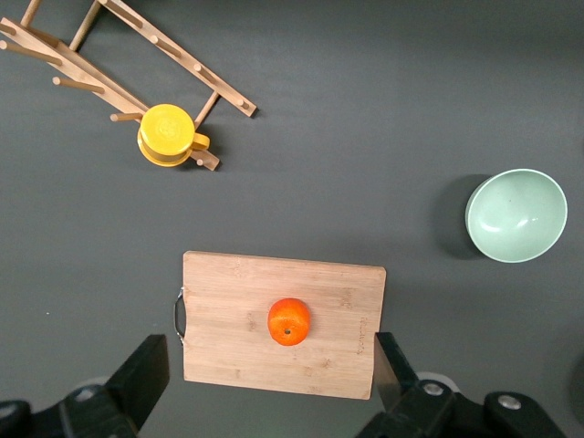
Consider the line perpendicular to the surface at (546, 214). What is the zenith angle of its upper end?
Approx. 60 deg
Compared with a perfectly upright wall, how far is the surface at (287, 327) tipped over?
Approx. 84 deg
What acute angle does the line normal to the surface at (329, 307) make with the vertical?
Approx. 1 deg
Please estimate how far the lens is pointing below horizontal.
Approx. 79 deg
